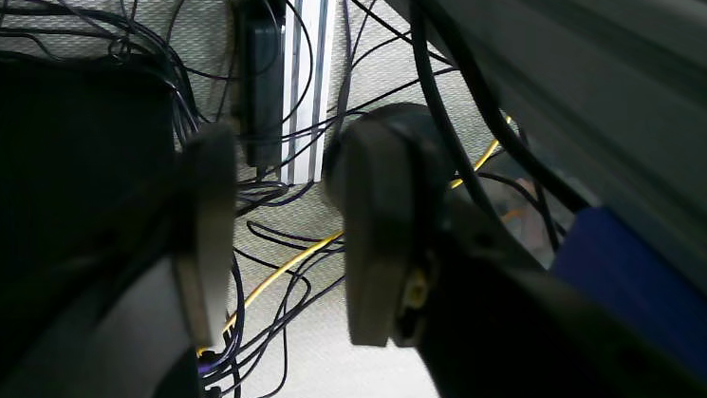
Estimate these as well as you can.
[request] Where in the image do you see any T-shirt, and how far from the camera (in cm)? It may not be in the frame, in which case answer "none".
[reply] none
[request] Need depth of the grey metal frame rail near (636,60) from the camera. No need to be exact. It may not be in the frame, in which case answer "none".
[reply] 16 cm.
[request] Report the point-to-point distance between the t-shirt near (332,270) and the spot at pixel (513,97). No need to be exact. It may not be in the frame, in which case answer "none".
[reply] none
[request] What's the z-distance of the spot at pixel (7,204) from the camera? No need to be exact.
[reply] 40 cm.
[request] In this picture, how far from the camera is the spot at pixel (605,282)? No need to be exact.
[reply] 17 cm.
